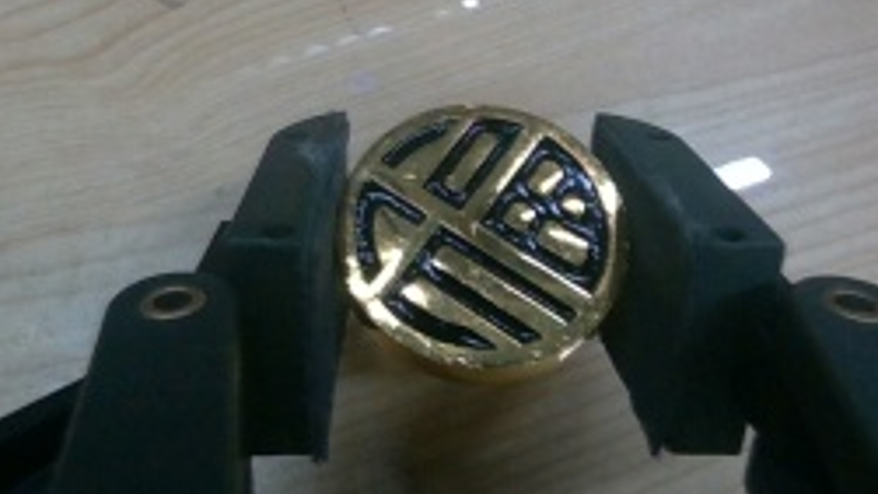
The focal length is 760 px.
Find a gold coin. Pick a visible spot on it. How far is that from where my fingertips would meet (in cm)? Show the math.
Where the fingertips would meet: pixel (467, 198), depth ~ 11.2 cm
Gold coin: pixel (480, 239), depth ~ 8.6 cm
Forward = object depth - fingertip depth = 8.6 - 11.2 = -2.6 cm
Right of the fingertips ~ -0.1 cm
Down from the fingertips ~ 0.3 cm
Total distance = sqrt(forward**2 + right**2 + down**2) = sqrt((-2.6)**2 + (-0.1)**2 + 0.3**2) = 2.6 cm
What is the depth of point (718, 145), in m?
0.129
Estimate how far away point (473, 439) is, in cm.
10.5
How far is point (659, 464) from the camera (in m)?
0.103
